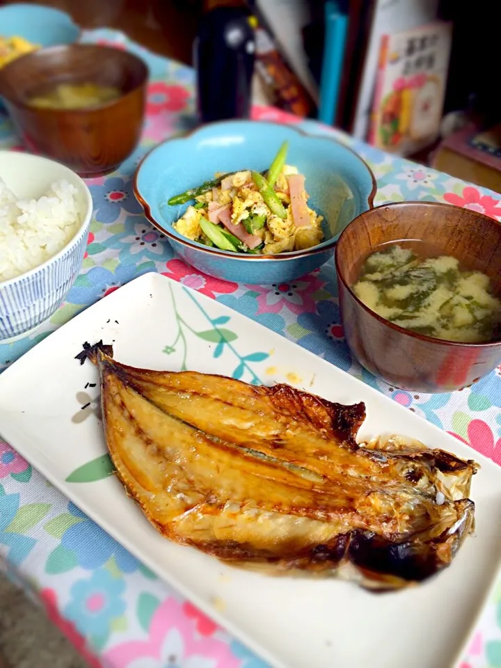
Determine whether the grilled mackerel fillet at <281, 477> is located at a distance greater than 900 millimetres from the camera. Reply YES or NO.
NO

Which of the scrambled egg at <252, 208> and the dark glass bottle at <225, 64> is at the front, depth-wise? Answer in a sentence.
It's the scrambled egg.

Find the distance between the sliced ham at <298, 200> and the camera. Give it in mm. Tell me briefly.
Around 577 millimetres.

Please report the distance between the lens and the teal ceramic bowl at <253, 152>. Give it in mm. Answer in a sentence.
The camera is 642 millimetres from the teal ceramic bowl at <253, 152>.

